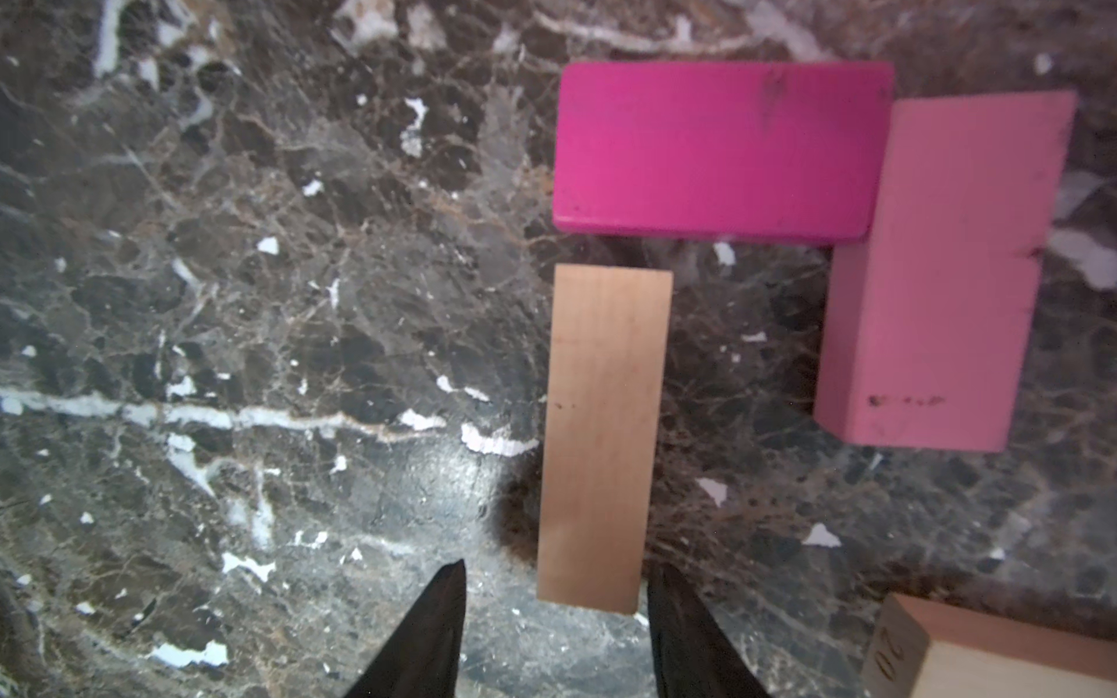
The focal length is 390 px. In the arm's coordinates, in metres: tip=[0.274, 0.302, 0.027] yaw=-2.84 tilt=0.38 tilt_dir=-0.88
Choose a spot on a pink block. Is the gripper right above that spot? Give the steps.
Pink block: pixel (932, 289)
Where the gripper would land: (555, 581)
Gap right in the picture ≈ 0.072 m
Gap up in the picture ≈ 0.066 m
Picture right, in the arm's axes = (cos(yaw), sin(yaw)) = (cos(-2.84), sin(-2.84)) = (-0.955, -0.297)
Picture up, in the arm's axes = (-sin(yaw), cos(yaw)) = (0.297, -0.955)
Move = gap right · picture right + gap up · picture up = 0.072 · (-0.955, -0.297) + 0.066 · (0.297, -0.955) = (-0.049, -0.084) m
Target = tip + move = (0.274, 0.302) + (-0.049, -0.084) = (0.225, 0.218) m
Distance to move = √((-0.049)² + (-0.084)²) = 0.097 m
Lined up (within 0.02 m)? 0.097 ≥ 0.02, so no
